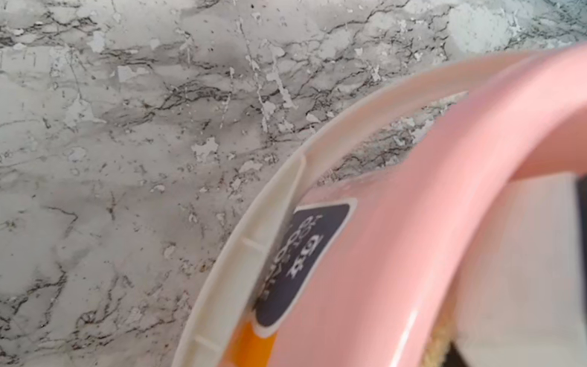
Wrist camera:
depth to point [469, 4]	15.8 inches
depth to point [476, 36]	15.5 inches
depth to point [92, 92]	11.1 inches
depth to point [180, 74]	11.8 inches
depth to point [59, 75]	10.9 inches
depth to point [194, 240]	11.0 inches
